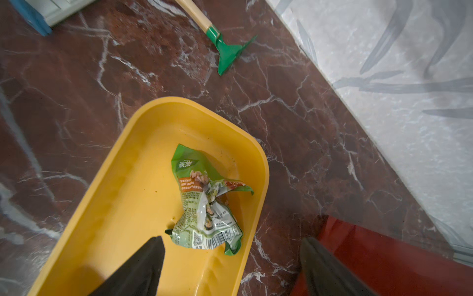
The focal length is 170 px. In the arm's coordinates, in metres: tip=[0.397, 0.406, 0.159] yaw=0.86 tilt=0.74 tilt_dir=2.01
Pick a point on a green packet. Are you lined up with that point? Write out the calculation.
Green packet: at (206, 227)
Going straight down, the gripper lands at: (205, 218)
Error right in the picture ≈ 0.002 m
Error up in the picture ≈ -0.010 m
Picture right, in the arm's axes = (cos(yaw), sin(yaw)) = (cos(0.86), sin(0.86)) = (0.652, 0.758)
Picture up, in the arm's axes = (-sin(yaw), cos(yaw)) = (-0.758, 0.652)
Move = error right × picture right + error up × picture up = 0.002 × (0.652, 0.758) + (-0.010) × (-0.758, 0.652) = (0.009, -0.005) m
New position = tip + move = (0.397, 0.406) + (0.009, -0.005) = (0.406, 0.401) m
Distance to move = √(0.009² + (-0.005)²) = 0.010 m
Lined up (within 0.02 m)? 0.010 < 0.02, so yes
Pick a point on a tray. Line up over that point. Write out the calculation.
Tray: at (130, 206)
Going straight down, the gripper lands at: (205, 218)
Error right in the picture ≈ -0.078 m
Error up in the picture ≈ 0.007 m
Picture right, in the arm's axes = (cos(yaw), sin(yaw)) = (cos(0.86), sin(0.86)) = (0.652, 0.758)
Picture up, in the arm's axes = (-sin(yaw), cos(yaw)) = (-0.758, 0.652)
Move = error right × picture right + error up × picture up = -0.078 × (0.652, 0.758) + 0.007 × (-0.758, 0.652) = (-0.056, -0.055) m
New position = tip + move = (0.397, 0.406) + (-0.056, -0.055) = (0.341, 0.351) m
Distance to move = √((-0.056)² + (-0.055)²) = 0.078 m
Lined up to begin with (within 0.02 m)? 0.078 ≥ 0.02, so no
